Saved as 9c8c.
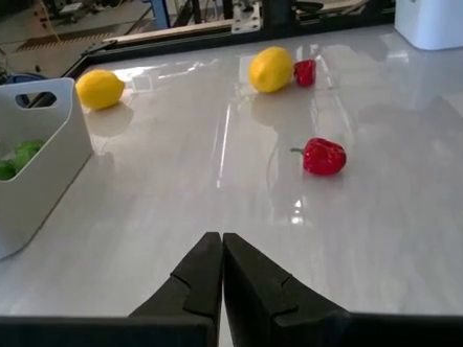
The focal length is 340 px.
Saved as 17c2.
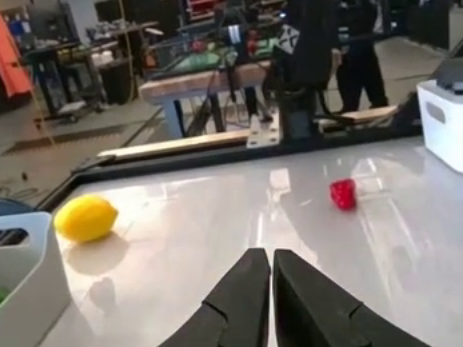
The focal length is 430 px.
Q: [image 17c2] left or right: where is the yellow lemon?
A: left
